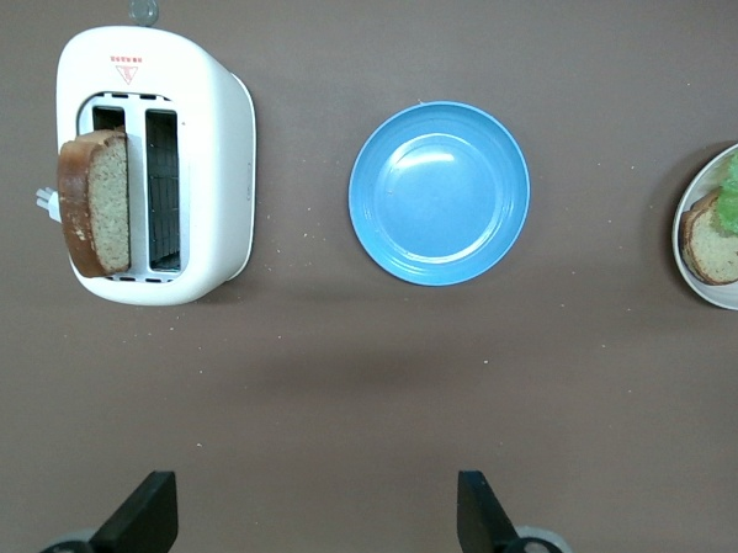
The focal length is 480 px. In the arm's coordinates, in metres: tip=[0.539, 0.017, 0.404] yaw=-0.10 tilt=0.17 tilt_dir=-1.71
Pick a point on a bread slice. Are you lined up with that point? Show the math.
Bread slice: at (91, 163)
Going straight down, the gripper lands at: (342, 266)
Error right in the image ≈ -0.164 m
Error up in the image ≈ 0.114 m
Image right, in the arm's axes = (cos(yaw), sin(yaw)) = (cos(-0.10), sin(-0.10)) = (0.995, -0.100)
Image up, in the arm's axes = (-sin(yaw), cos(yaw)) = (0.100, 0.995)
Move = error right × image right + error up × image up = -0.164 × (0.995, -0.100) + 0.114 × (0.100, 0.995) = (-0.152, 0.130) m
Goal = tip + move = (0.539, 0.017) + (-0.152, 0.130) = (0.387, 0.147) m
Distance to move = √((-0.152)² + 0.130²) = 0.200 m
Lined up (within 0.02 m)? 0.200 ≥ 0.02, so no
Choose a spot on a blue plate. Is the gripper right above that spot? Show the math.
Blue plate: at (439, 179)
Going straight down, the gripper lands at: (342, 266)
Error right in the image ≈ 0.110 m
Error up in the image ≈ 0.097 m
Image right, in the arm's axes = (cos(yaw), sin(yaw)) = (cos(-0.10), sin(-0.10)) = (0.995, -0.100)
Image up, in the arm's axes = (-sin(yaw), cos(yaw)) = (0.100, 0.995)
Move = error right × image right + error up × image up = 0.110 × (0.995, -0.100) + 0.097 × (0.100, 0.995) = (0.119, 0.086) m
Goal = tip + move = (0.539, 0.017) + (0.119, 0.086) = (0.658, 0.103) m
Distance to move = √(0.119² + 0.086²) = 0.147 m
Lined up (within 0.02 m)? 0.147 ≥ 0.02, so no
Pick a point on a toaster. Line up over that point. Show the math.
Toaster: at (141, 80)
Going straight down, the gripper lands at: (342, 266)
Error right in the image ≈ -0.148 m
Error up in the image ≈ 0.177 m
Image right, in the arm's axes = (cos(yaw), sin(yaw)) = (cos(-0.10), sin(-0.10)) = (0.995, -0.100)
Image up, in the arm's axes = (-sin(yaw), cos(yaw)) = (0.100, 0.995)
Move = error right × image right + error up × image up = -0.148 × (0.995, -0.100) + 0.177 × (0.100, 0.995) = (-0.130, 0.191) m
Goal = tip + move = (0.539, 0.017) + (-0.130, 0.191) = (0.409, 0.208) m
Distance to move = √((-0.130)² + 0.191²) = 0.231 m
Lined up to begin with (within 0.02 m)? 0.231 ≥ 0.02, so no
